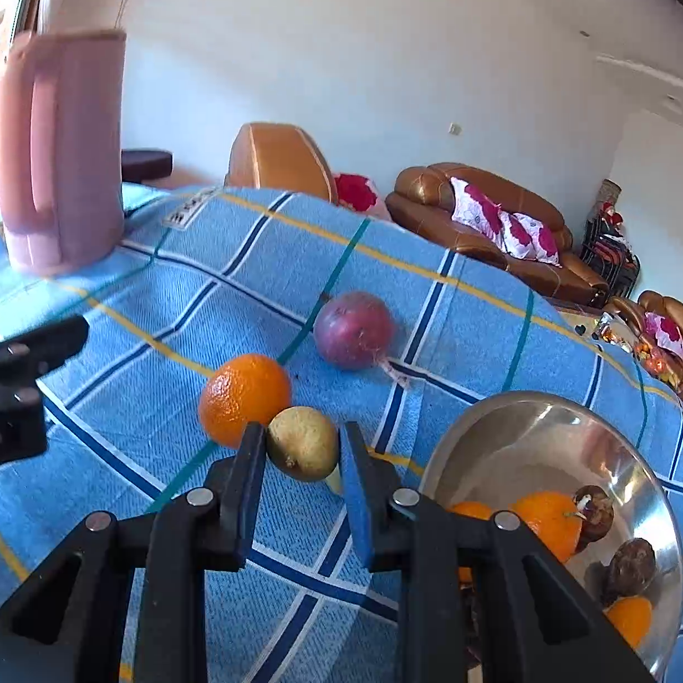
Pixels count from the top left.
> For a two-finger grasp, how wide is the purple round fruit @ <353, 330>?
approx. 5.2 cm
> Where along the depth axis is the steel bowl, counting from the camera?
approx. 17.8 cm
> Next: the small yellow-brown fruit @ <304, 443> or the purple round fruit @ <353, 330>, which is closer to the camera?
the small yellow-brown fruit
